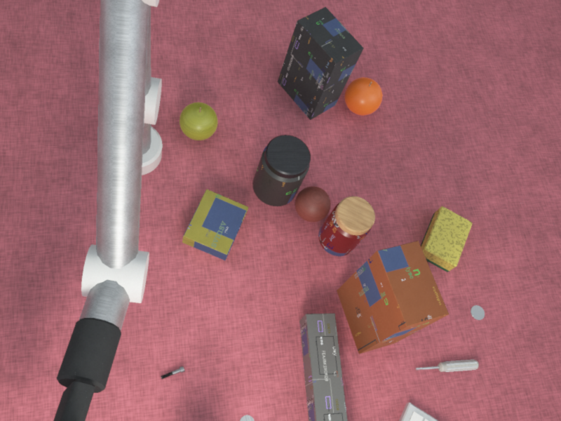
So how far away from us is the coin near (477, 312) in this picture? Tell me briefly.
About 92.5 centimetres from the camera.

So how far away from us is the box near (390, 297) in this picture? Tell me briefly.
About 72.1 centimetres from the camera.

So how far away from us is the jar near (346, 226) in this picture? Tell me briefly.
About 82.6 centimetres from the camera.

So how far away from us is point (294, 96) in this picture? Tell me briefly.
About 101.8 centimetres from the camera.

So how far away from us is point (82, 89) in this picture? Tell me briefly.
About 94.9 centimetres from the camera.

